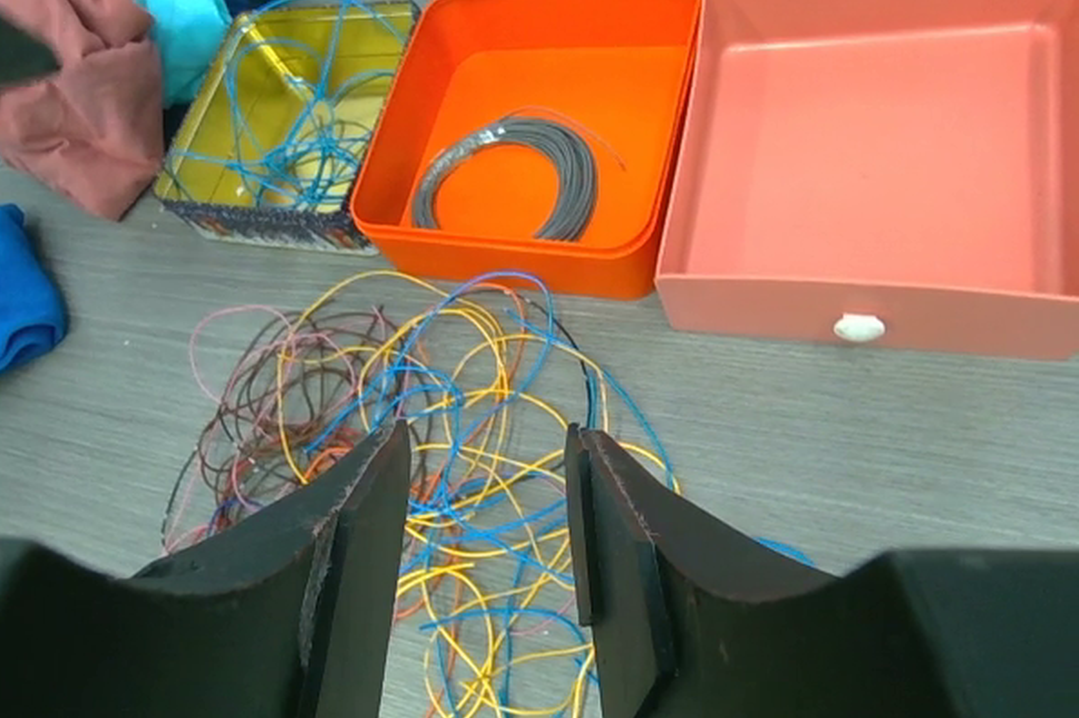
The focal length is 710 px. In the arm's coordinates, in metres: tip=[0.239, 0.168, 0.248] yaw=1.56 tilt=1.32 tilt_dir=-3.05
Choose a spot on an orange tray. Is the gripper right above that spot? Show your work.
Orange tray: at (593, 49)
Where the gripper would land: (657, 583)
Offset right in the image ~ -0.013 m
Offset up in the image ~ 0.347 m
Image right, in the arm's axes = (cos(yaw), sin(yaw)) = (cos(1.56), sin(1.56)) = (0.011, 1.000)
Image up, in the arm's axes = (-sin(yaw), cos(yaw)) = (-1.000, 0.011)
Move = offset right * image right + offset up * image up = -0.013 * (0.011, 1.000) + 0.347 * (-1.000, 0.011) = (-0.347, -0.009) m
Goal = tip + move = (0.239, 0.168) + (-0.347, -0.009) = (-0.108, 0.159) m
Distance to move = sqrt((-0.347)**2 + (-0.009)**2) = 0.347 m
Lined up (within 0.02 m)? 0.347 >= 0.02, so no
